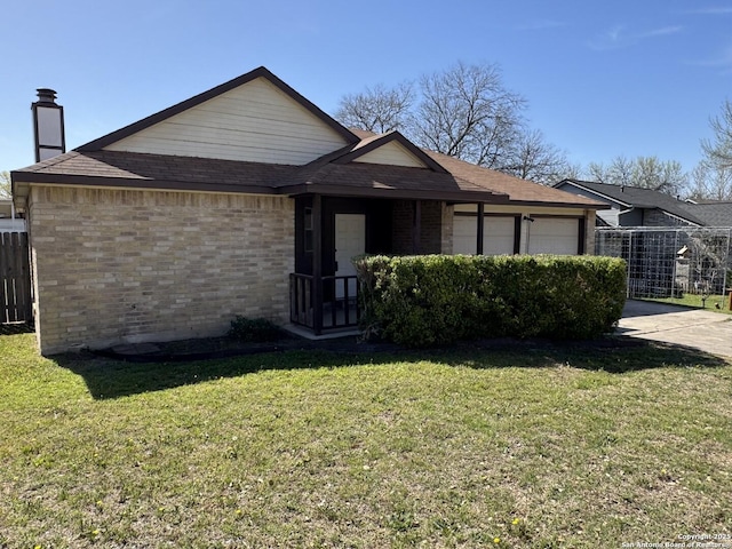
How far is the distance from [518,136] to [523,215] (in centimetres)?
2740

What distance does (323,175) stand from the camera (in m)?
8.57

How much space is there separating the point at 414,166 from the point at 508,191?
311 centimetres

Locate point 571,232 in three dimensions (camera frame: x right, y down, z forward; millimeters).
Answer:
(5855, -1191, 13930)

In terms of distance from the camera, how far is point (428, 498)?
3357 mm

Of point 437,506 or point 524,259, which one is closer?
point 437,506

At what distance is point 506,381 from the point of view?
19.5 ft

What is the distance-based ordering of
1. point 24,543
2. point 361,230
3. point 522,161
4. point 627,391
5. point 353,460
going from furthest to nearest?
point 522,161 → point 361,230 → point 627,391 → point 353,460 → point 24,543

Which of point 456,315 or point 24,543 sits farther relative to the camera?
point 456,315

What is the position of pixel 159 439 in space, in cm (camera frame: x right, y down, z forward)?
(-178, 143, 421)

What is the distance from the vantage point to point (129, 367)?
6.63 metres

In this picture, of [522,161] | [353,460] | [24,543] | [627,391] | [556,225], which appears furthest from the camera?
[522,161]

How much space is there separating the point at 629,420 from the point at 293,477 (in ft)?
10.8

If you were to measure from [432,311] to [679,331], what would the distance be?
566 cm

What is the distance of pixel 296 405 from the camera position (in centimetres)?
504

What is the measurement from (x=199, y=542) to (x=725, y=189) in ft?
149

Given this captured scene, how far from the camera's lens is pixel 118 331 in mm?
7801

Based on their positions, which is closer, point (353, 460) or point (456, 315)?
point (353, 460)

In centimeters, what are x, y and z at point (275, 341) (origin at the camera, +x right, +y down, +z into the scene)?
(-152, 112, 819)

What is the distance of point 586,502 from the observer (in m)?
3.30

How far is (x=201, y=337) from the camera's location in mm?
8453

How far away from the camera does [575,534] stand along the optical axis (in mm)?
2961

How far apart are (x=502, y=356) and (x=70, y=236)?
22.0 ft
